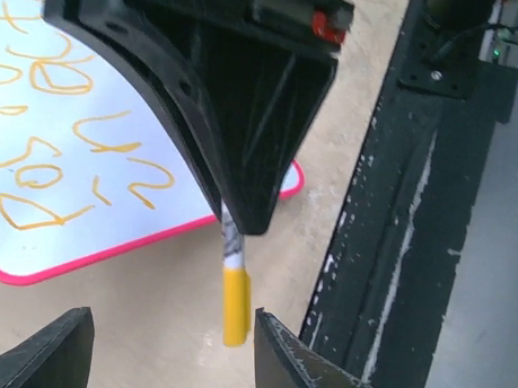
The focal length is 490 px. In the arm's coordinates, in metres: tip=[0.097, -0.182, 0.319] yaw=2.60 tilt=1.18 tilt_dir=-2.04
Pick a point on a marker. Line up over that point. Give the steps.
Marker: pixel (236, 301)
Where the gripper would land: (237, 379)
Gap right in the picture ≈ 0.016 m
Gap up in the picture ≈ 0.022 m
Picture right, in the arm's axes = (cos(yaw), sin(yaw)) = (cos(2.60), sin(2.60)) = (-0.857, 0.516)
Picture up, in the arm's axes = (-sin(yaw), cos(yaw)) = (-0.516, -0.857)
Move = gap right × picture right + gap up × picture up = 0.016 × (-0.857, 0.516) + 0.022 × (-0.516, -0.857) = (-0.025, -0.011) m
Goal = tip + move = (0.097, -0.182) + (-0.025, -0.011) = (0.072, -0.193) m
Distance to move = √((-0.025)² + (-0.011)²) = 0.027 m
Lined up before moving (within 0.02 m)? 0.027 ≥ 0.02, so no
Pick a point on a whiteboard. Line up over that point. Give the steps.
Whiteboard: pixel (84, 206)
Where the gripper would land: (237, 379)
Gap right in the picture ≈ -0.099 m
Gap up in the picture ≈ 0.113 m
Picture right, in the arm's axes = (cos(yaw), sin(yaw)) = (cos(2.60), sin(2.60)) = (-0.857, 0.516)
Picture up, in the arm's axes = (-sin(yaw), cos(yaw)) = (-0.516, -0.857)
Move = gap right × picture right + gap up × picture up = -0.099 × (-0.857, 0.516) + 0.113 × (-0.516, -0.857) = (0.027, -0.148) m
Goal = tip + move = (0.097, -0.182) + (0.027, -0.148) = (0.124, -0.330) m
Distance to move = √(0.027² + (-0.148)²) = 0.150 m
Lined up before moving (within 0.02 m)? 0.150 ≥ 0.02, so no
